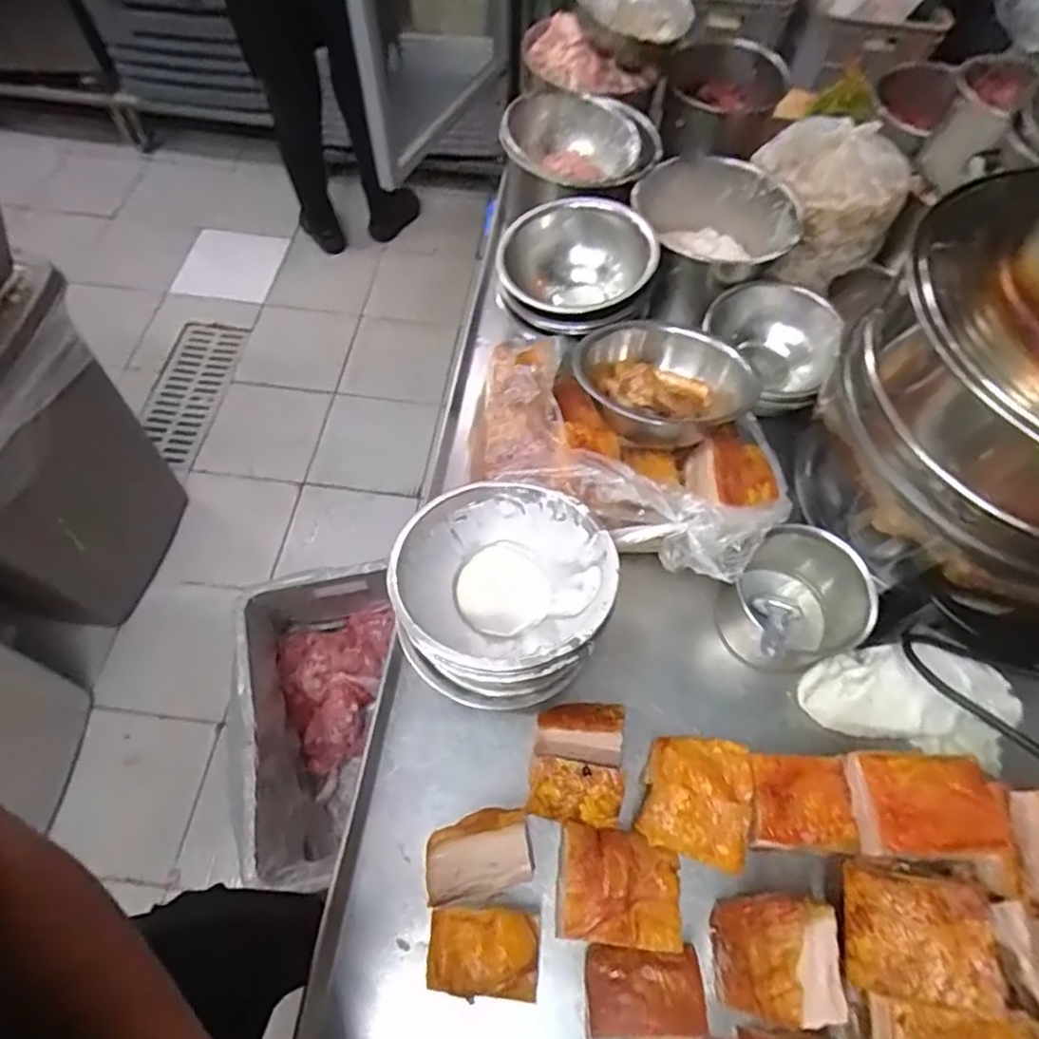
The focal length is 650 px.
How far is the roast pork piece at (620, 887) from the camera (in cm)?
49.7
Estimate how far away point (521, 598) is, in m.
0.494
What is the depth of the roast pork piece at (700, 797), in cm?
52.4
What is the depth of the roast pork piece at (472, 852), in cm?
50.9
